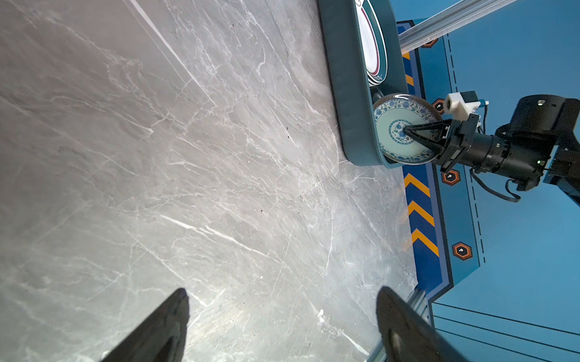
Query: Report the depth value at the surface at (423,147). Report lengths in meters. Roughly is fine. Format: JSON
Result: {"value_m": 0.43}
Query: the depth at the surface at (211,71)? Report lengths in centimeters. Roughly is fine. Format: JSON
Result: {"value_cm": 22}
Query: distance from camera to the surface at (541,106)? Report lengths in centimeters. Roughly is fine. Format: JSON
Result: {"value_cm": 35}
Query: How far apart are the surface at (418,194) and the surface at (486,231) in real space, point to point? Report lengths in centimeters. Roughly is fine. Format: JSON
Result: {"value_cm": 18}
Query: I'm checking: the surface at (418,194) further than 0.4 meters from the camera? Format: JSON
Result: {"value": true}
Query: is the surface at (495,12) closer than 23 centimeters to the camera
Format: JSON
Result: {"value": false}
